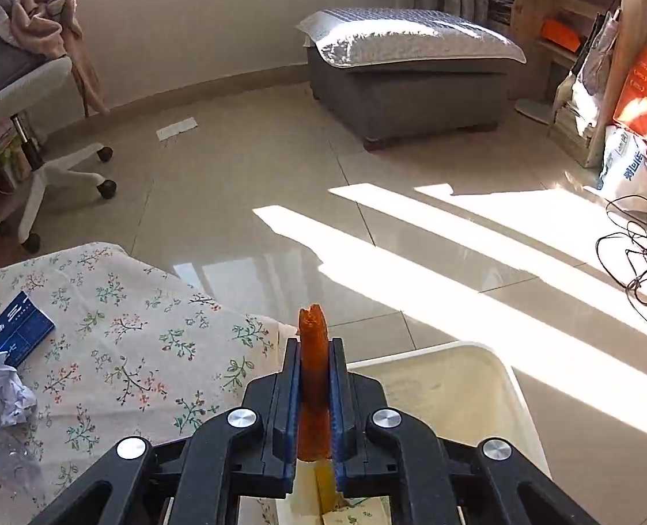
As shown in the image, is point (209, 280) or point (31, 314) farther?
point (209, 280)

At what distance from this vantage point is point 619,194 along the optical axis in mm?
794

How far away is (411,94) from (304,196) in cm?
43.5

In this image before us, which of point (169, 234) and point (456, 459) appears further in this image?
point (169, 234)

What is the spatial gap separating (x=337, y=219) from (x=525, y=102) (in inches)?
46.39

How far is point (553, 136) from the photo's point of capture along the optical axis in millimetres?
1084

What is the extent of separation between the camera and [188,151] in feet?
3.717

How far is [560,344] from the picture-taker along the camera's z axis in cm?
55.3

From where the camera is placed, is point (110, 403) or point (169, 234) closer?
point (110, 403)

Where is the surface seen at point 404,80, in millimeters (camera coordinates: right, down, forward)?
(228, -507, 881)

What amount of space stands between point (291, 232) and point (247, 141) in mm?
502

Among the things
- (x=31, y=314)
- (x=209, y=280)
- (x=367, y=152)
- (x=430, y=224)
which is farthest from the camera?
(x=367, y=152)

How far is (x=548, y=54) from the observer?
1.148m

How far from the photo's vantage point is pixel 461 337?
59.3 centimetres

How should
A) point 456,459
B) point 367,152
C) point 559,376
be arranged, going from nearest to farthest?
point 456,459 → point 559,376 → point 367,152

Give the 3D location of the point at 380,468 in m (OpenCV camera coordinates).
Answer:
(0.012, 0.041, 0.062)

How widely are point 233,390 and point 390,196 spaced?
0.698m

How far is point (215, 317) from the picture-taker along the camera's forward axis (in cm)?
35.1

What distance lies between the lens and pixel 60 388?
0.928ft

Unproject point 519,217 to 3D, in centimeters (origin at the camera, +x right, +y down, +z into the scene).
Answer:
(49.8, -11.3, 80.1)

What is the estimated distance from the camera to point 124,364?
0.308 metres

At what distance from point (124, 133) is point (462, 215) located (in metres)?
1.409

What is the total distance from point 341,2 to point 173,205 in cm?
117.1
